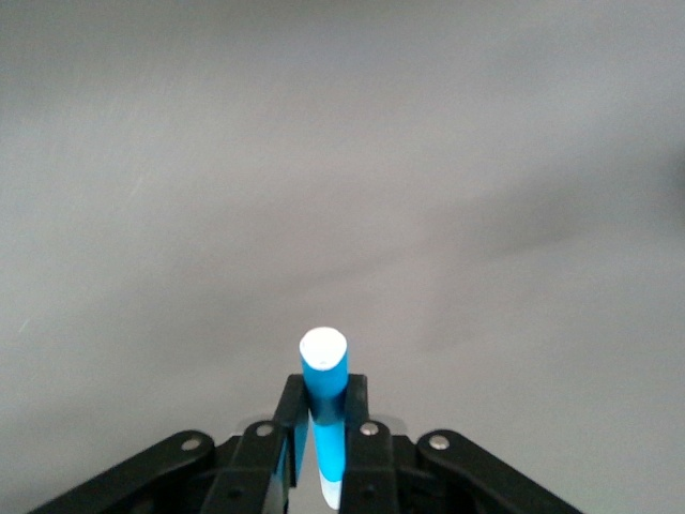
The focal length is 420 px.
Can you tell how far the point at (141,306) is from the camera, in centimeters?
32.9 cm.
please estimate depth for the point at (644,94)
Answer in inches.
10.6 in.
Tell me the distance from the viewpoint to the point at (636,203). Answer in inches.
11.8 in.
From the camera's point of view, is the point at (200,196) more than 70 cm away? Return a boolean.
False
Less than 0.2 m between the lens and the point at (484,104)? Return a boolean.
False
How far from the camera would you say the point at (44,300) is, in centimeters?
32.6 cm.
